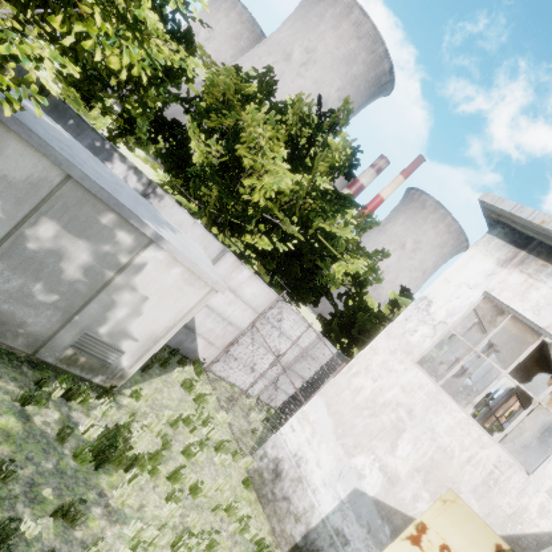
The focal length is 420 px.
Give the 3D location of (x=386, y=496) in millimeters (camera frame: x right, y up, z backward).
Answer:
(2482, -4941, -8957)

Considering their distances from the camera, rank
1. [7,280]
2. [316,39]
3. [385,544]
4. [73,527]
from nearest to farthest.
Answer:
[73,527] → [7,280] → [385,544] → [316,39]

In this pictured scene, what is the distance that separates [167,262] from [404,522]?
732cm

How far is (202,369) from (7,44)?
11193mm

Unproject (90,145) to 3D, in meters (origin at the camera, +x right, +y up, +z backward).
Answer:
(-4.28, 3.04, -10.85)

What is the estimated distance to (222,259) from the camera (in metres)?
13.7

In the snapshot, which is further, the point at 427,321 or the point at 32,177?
the point at 427,321

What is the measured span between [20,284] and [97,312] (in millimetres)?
1348

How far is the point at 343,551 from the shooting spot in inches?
349

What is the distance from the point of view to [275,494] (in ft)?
35.0

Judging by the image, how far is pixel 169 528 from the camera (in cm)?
700

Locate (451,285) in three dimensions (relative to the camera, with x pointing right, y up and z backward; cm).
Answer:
(479, -28, -1103)

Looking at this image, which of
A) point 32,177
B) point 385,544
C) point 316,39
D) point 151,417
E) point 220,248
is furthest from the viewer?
point 316,39

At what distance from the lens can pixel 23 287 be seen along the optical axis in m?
8.02

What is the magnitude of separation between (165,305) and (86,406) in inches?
97.4

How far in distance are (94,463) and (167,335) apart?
2.92 meters

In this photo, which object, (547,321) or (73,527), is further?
(547,321)

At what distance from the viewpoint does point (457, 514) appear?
20.6 feet

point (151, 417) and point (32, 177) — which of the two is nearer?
point (32, 177)

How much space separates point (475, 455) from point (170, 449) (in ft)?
21.8

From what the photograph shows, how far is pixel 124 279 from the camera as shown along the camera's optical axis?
8.66 m

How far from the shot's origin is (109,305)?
880 centimetres

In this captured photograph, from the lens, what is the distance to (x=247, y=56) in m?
81.1
